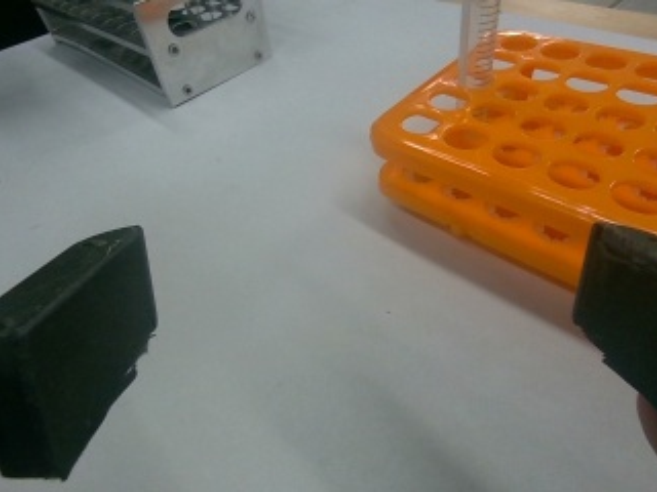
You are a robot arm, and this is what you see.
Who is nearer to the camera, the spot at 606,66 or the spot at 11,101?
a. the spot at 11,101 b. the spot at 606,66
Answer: b. the spot at 606,66
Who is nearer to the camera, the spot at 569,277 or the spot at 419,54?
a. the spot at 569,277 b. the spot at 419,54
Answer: a. the spot at 569,277
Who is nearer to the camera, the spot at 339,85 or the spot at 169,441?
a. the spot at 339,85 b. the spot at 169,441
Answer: b. the spot at 169,441
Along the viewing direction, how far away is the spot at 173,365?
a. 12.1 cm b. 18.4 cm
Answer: b. 18.4 cm
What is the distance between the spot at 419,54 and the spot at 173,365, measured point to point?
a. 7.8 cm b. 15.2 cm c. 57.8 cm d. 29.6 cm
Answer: d. 29.6 cm
